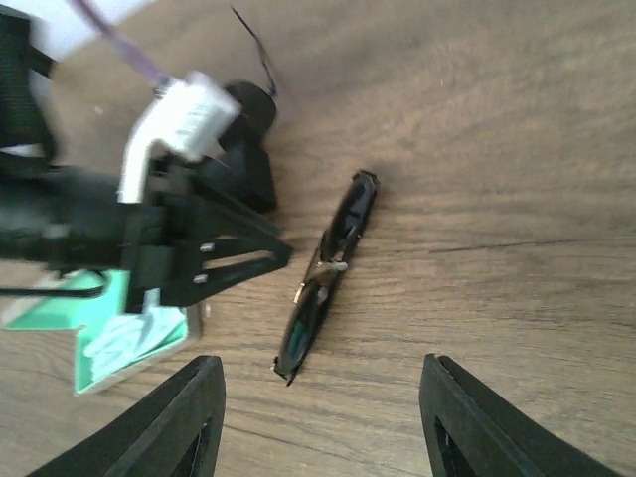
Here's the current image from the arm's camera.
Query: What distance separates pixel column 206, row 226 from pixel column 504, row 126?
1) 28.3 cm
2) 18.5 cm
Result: 2
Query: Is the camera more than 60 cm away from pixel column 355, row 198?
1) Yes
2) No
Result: 2
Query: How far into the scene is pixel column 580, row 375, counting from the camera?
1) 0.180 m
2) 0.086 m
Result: 1
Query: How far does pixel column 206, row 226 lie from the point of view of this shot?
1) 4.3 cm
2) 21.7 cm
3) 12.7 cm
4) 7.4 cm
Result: 2
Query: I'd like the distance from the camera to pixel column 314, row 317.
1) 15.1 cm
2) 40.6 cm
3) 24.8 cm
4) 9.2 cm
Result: 3
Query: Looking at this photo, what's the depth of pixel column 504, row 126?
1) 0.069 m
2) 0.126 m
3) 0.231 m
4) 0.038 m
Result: 3
